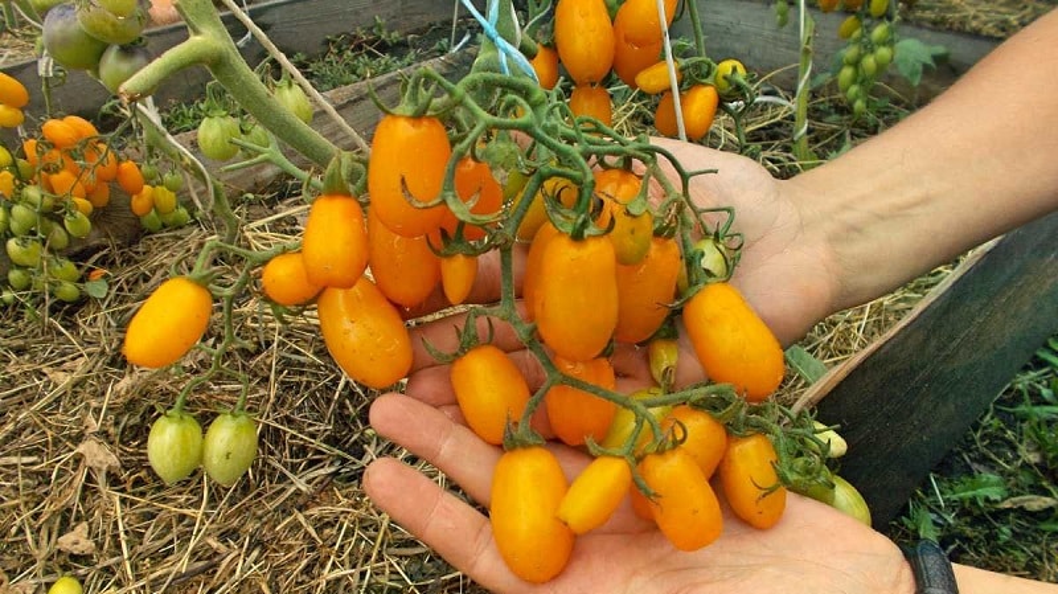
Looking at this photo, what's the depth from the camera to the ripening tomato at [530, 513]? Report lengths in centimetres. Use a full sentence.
The ripening tomato at [530, 513] is at a depth of 45.0 centimetres.
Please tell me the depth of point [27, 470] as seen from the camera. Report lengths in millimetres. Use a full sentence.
In this image, the depth of point [27, 470] is roughly 653 millimetres.
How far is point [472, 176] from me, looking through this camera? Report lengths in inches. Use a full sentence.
The camera is separated from point [472, 176] by 17.0 inches.
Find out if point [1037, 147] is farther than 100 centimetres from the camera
Nope
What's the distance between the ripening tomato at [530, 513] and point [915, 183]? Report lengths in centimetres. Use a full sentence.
In the real scene, the ripening tomato at [530, 513] and point [915, 183] are separated by 29.0 centimetres, point to point.
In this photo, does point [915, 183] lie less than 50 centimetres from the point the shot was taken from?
Nope
